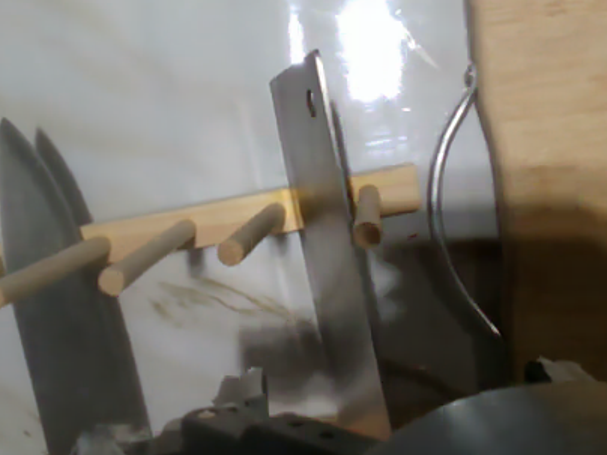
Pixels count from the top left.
Operator: Range to point [335, 358] in millimetres? Digits only.
Robot: 292
Operator: Range to point [431, 63] in millimetres? Digits only.
Robot: 285
Operator: Range to point [377, 164] in millimetres? Digits only.
Robot: 291
Operator: Range to point [561, 65] in millimetres? Digits only.
Robot: 263
Operator: Range to point [499, 352] in millimetres? Digits only.
Robot: 295
Operator: Range to point [514, 349] in millimetres? Digits only.
Robot: 281
Operator: At what distance from the camera does point [454, 370] appear in millimetres? Digits only.
Robot: 298
